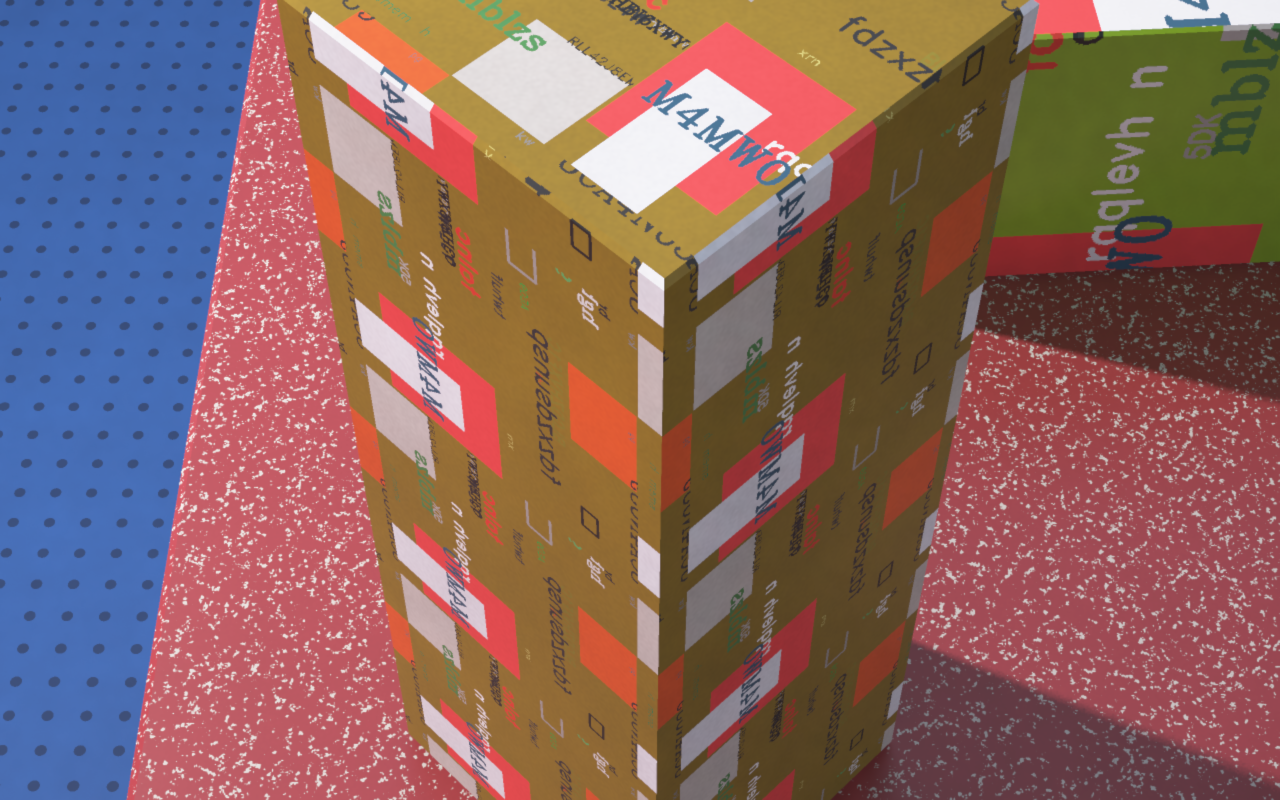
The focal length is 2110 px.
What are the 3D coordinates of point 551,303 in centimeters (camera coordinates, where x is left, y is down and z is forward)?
(1.1, -1.2, 25.6)

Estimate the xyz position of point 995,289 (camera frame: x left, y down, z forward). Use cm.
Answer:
(-8.2, -2.6, 48.6)

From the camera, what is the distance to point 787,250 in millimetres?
250

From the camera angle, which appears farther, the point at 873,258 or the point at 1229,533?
the point at 1229,533

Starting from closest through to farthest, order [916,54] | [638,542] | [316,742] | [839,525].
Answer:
[916,54]
[638,542]
[839,525]
[316,742]

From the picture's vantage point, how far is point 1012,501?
0.450 m

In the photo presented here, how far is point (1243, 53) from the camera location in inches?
17.17

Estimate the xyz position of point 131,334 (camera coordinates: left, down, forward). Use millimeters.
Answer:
(348, -45, 1443)

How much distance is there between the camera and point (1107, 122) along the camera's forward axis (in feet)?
1.475

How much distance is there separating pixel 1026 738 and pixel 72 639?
0.981m

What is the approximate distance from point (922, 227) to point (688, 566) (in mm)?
55

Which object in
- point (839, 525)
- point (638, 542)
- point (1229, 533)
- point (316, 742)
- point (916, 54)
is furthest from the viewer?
point (1229, 533)

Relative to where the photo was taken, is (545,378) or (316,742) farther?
(316,742)

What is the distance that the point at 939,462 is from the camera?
33.7 centimetres

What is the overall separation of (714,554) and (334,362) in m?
0.202

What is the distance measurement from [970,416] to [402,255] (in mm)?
212

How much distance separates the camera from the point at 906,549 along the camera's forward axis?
35.1 centimetres

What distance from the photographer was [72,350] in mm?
1434

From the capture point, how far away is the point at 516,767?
1.235 ft

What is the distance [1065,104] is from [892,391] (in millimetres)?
163

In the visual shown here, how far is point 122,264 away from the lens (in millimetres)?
1481

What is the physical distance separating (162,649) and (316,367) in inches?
3.03

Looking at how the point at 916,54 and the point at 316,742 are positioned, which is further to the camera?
the point at 316,742
